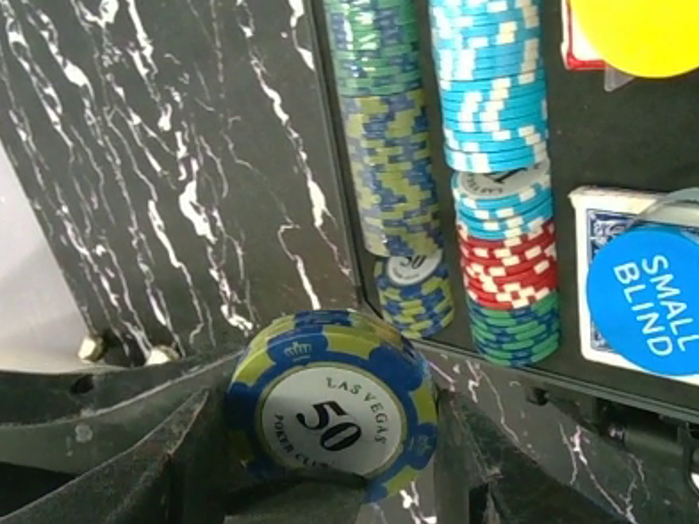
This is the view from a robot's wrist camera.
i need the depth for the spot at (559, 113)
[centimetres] About 26.0 cm from the camera.
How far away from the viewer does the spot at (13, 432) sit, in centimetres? Looks like 19.7 cm.
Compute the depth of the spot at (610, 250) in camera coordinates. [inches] 9.5 in, roughly.
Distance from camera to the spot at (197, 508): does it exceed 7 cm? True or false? true
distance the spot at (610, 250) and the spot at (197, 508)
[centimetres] Roughly 18.2 cm in a straight line.
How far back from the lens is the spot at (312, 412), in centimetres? The camera is 14.1 cm from the spot at (312, 412).
